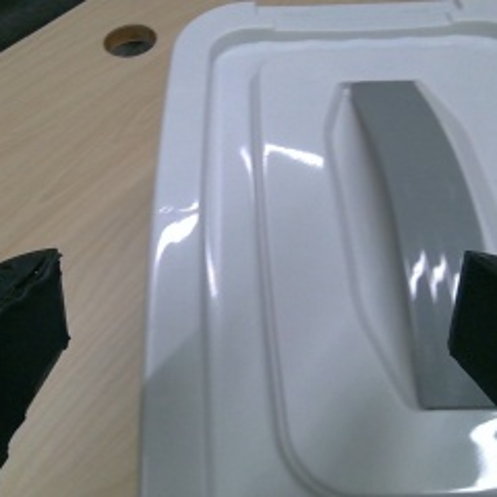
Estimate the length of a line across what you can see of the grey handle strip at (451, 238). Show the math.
Real size ≈ 2.5 cm
Edges: (400, 250), (479, 232)
Apparent size = √((479 - 400)² + (250 - 232)²) = 81 px
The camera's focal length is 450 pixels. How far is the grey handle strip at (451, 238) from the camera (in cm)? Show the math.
Distance = focal length × real size / apparent size = 450 × 2.5 / 81 = 13.9 cm
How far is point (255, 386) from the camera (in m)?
0.124
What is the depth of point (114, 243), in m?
0.302
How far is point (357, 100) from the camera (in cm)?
17.0
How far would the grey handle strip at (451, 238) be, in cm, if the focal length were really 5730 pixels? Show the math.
Distance = focal length × real size / apparent size = 5730 × 2.5 / 81 = 176.9 cm
